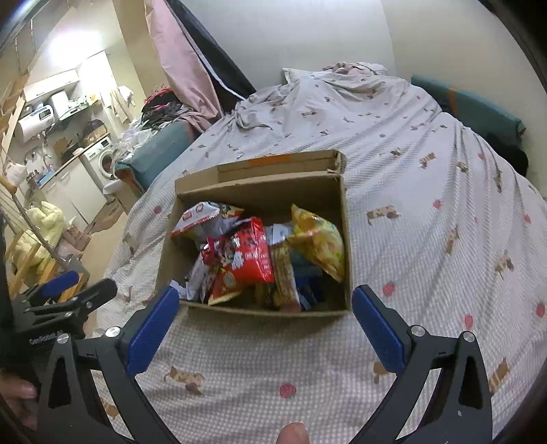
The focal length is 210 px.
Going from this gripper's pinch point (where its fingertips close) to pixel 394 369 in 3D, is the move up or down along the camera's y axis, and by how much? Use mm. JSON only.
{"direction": "down", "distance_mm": 20}

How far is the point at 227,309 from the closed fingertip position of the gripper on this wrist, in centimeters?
13.9

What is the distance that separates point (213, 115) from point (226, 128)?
17.6 cm

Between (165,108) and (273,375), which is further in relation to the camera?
(165,108)

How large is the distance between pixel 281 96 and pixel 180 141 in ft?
2.14

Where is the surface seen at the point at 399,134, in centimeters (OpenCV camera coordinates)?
(44.4, -30.8, 54.3)

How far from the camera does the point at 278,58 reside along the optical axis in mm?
1176

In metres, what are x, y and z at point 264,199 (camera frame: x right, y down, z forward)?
(-0.002, -0.045, 0.343)

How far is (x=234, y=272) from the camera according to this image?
0.867 feet

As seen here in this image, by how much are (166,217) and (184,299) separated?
282 millimetres

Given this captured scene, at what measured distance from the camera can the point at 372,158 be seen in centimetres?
49.9

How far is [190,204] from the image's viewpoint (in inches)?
14.40

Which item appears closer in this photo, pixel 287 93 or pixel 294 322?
pixel 294 322

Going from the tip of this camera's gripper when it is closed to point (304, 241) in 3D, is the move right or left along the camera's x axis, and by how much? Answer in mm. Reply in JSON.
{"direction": "right", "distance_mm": 45}

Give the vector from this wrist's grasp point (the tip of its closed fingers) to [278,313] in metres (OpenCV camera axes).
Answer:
(0.014, 0.061, 0.095)

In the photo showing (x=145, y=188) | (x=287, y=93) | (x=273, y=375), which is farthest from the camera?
(x=287, y=93)

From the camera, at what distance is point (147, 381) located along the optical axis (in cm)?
23.9

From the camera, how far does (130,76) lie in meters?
2.06

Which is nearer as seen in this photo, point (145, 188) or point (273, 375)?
point (273, 375)

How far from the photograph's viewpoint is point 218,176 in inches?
19.90

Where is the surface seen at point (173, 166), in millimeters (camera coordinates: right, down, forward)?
(-314, -206, 652)

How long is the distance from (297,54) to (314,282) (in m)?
1.61

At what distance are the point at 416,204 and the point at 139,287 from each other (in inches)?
24.44

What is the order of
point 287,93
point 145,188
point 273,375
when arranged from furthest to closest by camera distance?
point 287,93 > point 145,188 > point 273,375

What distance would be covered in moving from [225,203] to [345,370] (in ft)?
1.06

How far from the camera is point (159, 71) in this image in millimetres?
1098

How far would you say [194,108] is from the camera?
88.9 cm
